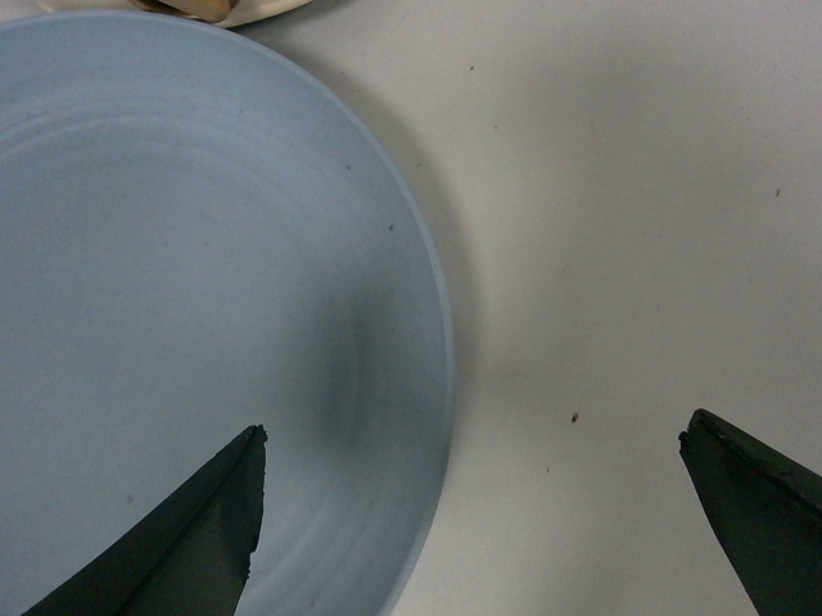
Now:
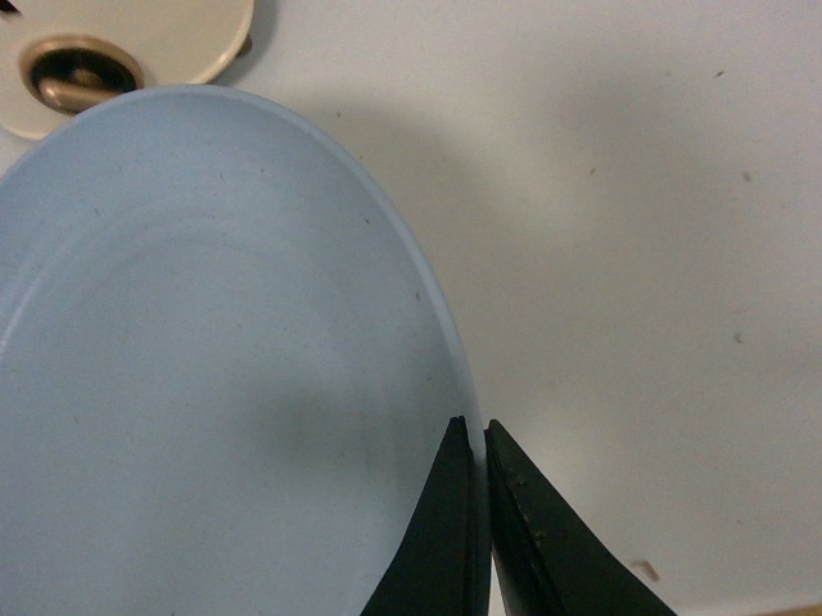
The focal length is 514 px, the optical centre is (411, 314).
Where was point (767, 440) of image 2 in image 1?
out of view
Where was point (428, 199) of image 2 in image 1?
[551, 187]
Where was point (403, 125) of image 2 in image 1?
[528, 91]
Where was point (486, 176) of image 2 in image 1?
[624, 169]
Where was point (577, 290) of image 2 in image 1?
[722, 324]
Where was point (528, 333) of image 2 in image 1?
[659, 367]
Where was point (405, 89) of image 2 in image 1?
[533, 47]
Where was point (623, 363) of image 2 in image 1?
[770, 419]
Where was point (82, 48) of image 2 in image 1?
out of view
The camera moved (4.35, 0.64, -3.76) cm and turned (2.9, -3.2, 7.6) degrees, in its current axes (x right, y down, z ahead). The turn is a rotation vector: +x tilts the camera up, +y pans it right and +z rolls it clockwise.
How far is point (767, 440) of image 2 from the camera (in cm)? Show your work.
In image 1: out of view, so can't triangulate
Depth by eye ≈ 16.8 cm
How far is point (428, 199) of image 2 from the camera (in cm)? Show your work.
In image 1: (551, 187)
Lens distortion: small
Without the rotation = (551, 187) rotated by (-2.9, 3.2, -7.6) degrees = (564, 193)
Parallax in x = 564 - 428 = 136 px
Pixels from centre = 564 - 411 = 153 px
Depth = (focal length × move right - pixels from centre × move ahead) / parallax = (514 × 4.35 - 153 × (-3.76)) / 136 = (2235.9 - (-575.28)) / 136 = 2811.18 / 136 = 20.7 cm
